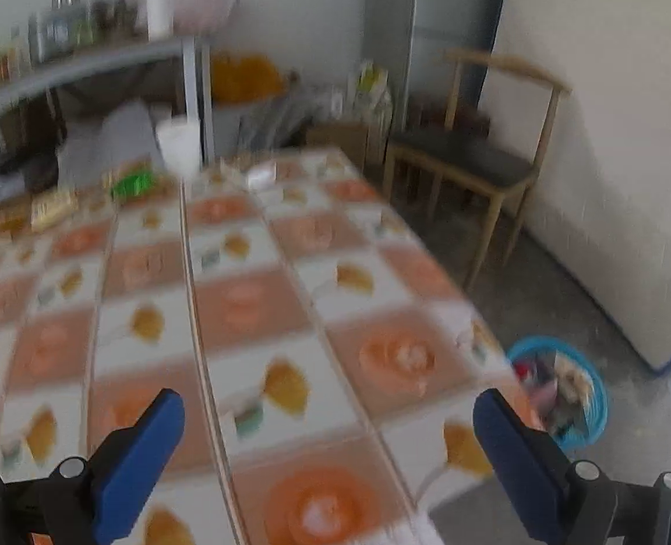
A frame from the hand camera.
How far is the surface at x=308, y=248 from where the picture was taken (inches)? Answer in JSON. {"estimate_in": 15}
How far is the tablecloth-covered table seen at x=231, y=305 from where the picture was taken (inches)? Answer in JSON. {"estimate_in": 12}
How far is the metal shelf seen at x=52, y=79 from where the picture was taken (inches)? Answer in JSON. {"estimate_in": 25}
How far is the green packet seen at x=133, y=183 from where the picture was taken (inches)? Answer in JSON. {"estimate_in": 17}
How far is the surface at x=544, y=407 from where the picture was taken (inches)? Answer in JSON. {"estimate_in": 20}
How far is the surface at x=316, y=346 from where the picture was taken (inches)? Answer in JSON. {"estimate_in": 10}
